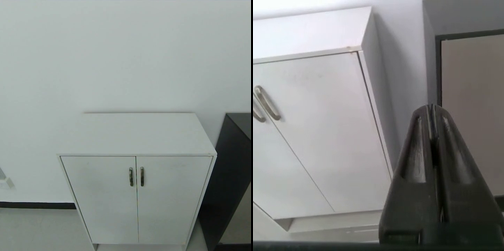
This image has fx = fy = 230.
Checking the spot at pixel <484, 58> against the spot at pixel <254, 14>, the one with less depth is the spot at pixel <484, 58>.
Relative to the camera, the spot at pixel <476, 51> sits at a depth of 472 mm.
The distance of the spot at pixel <458, 74> from the spot at pixel <489, 61> is about 76 mm.
Comparing how far the spot at pixel <343, 235> and the spot at pixel <458, 74> are from the camera, the farther is the spot at pixel <343, 235>.
